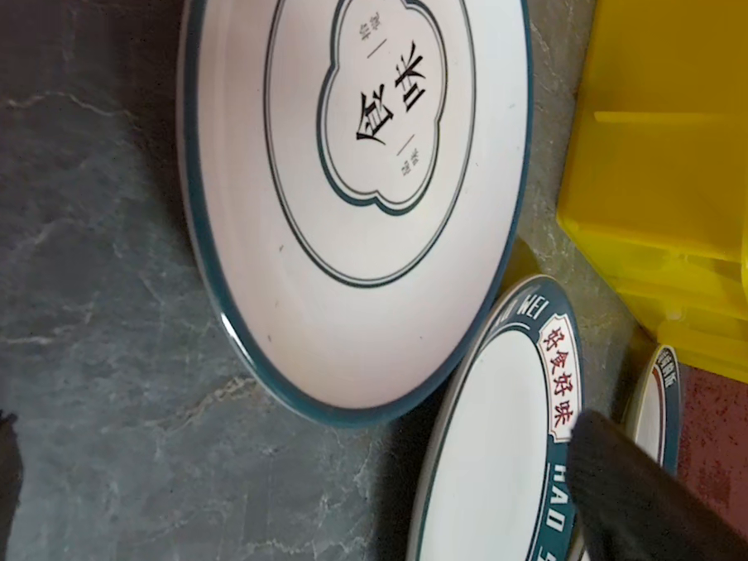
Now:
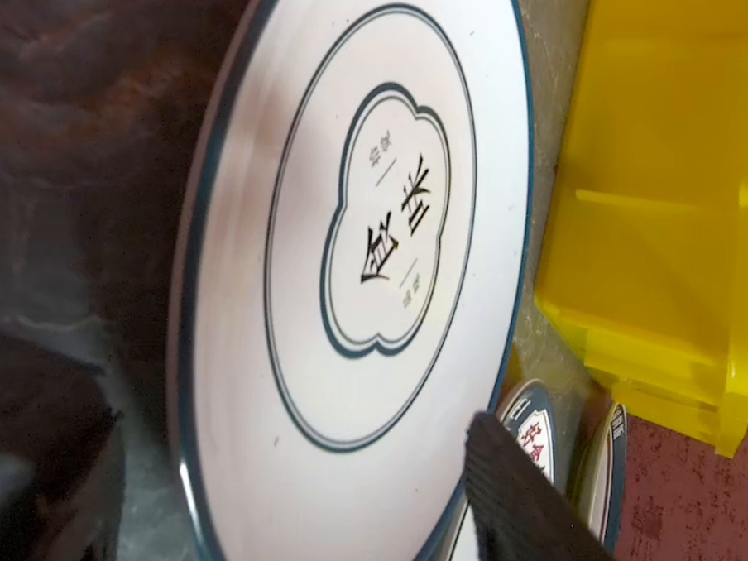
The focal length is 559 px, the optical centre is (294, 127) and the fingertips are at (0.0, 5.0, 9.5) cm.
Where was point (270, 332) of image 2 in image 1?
[272, 158]
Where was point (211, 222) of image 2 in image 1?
[204, 46]
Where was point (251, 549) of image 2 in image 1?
[260, 317]
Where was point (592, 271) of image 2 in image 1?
[611, 187]
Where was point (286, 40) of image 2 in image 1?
out of view
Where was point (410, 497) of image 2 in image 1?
[414, 341]
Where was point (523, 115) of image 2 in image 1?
[518, 20]
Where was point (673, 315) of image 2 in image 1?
[692, 220]
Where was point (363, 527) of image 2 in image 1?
[368, 348]
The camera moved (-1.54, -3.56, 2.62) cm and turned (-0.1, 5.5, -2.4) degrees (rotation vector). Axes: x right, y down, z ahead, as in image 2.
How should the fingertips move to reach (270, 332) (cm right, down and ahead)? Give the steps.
In image 1: (272, 158)
Lens distortion: small
Corrected for the turn = (272, 158) rotated by (0.1, -5.5, 2.4) degrees = (217, 155)
Shift in y = 155 - 332 = -177 px
Pixels from centre = 155 - 127 = 28 px
Depth = (focal length × move down - pixels from centre × move ahead) / shift = (559 × (-3.56) - 28 × 2.62) / (-177) = (-1990.04 - 73.36) / (-177) = -2063.4 / (-177) = 11.7 cm
Right of the camera ≈ -0.5 cm
Down from the camera ≈ 4.0 cm
Offset = (right, down, depth) - fingertips = (-0.5, 4.0, 11.7) - (0.0, 5.0, 9.5) = (-0.5, -1.0, 2.2) cm
Between the fingers? no
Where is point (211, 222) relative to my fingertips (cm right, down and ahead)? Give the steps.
In image 1: (204, 46)
Lens distortion: small
Corrected for the turn = (204, 46) rotated by (0.1, -5.5, 2.4) degrees = (151, 38)
Shift in y = 38 - 222 = -184 px
Pixels from centre = 38 - 127 = -89 px
Depth = (focal length × move down - pixels from centre × move ahead) / shift = (559 × (-3.56) - (-89) × 2.62) / (-184) = (-1990.04 - (-233.18)) / (-184) = -1756.86 / (-184) = 9.5 cm
Right of the camera = (x - centre x) × depth / focal length = (211 - 294) × 9.5 / 559 = -1.4 cm
Down from the camera = (y - centre y) × depth / focal length = (222 - 127) × 9.5 / 559 = 1.6 cm
Offset = (right, down, depth) - fingertips = (-1.4, 1.6, 9.5) - (0.0, 5.0, 9.5) = (-1.4, -3.4, 0.0) cm
Between the fingers? no
